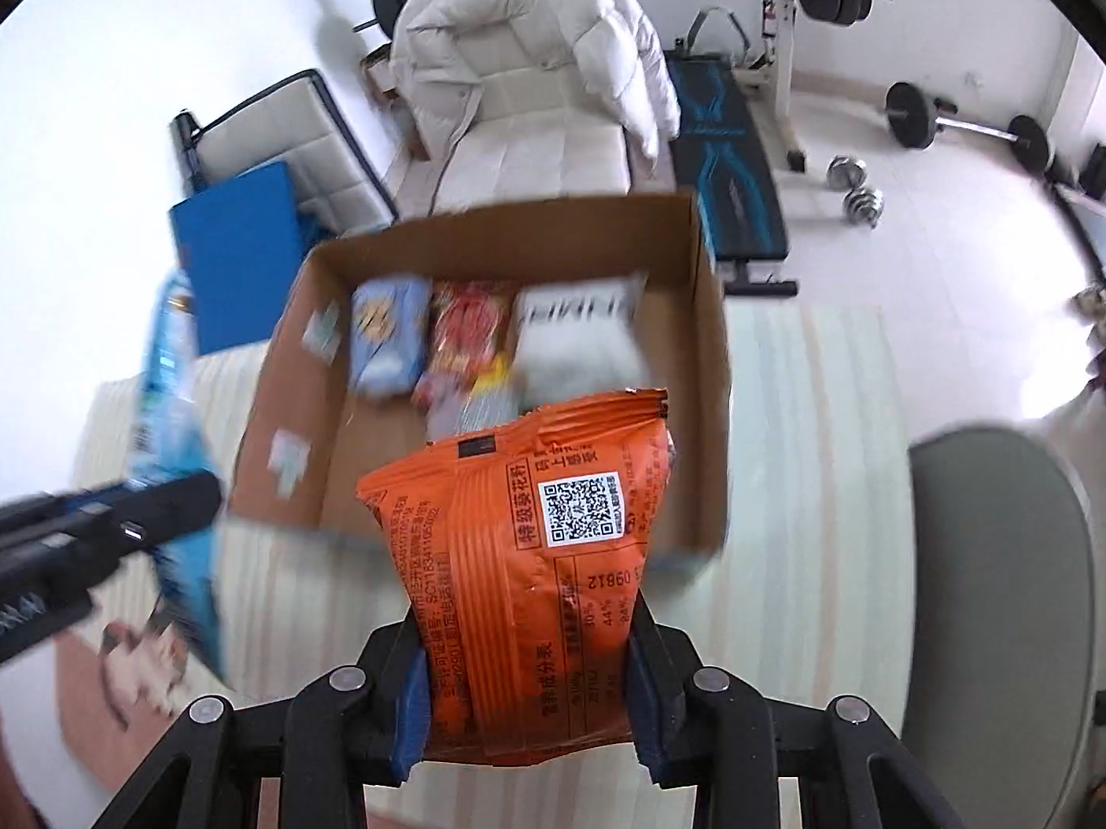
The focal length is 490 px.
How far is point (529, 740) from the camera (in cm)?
9.5
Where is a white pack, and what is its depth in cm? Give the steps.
Position in the image: (579, 329)
Opposite edges: (515, 349), (635, 337)
Apparent size = √((635 - 515)² + (349 - 337)²) = 121 px
Physical size ≈ 8.5 cm
Distance = focal length · physical size / apparent size = 490 · 8.5 / 121 = 34.4 cm
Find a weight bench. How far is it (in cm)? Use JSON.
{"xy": [728, 149], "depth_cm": 108.7}
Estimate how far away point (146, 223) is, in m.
0.687
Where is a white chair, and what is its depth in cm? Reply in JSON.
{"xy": [532, 86], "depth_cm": 88.7}
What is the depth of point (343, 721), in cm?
6.6
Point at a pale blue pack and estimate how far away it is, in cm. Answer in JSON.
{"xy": [386, 333], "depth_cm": 38.8}
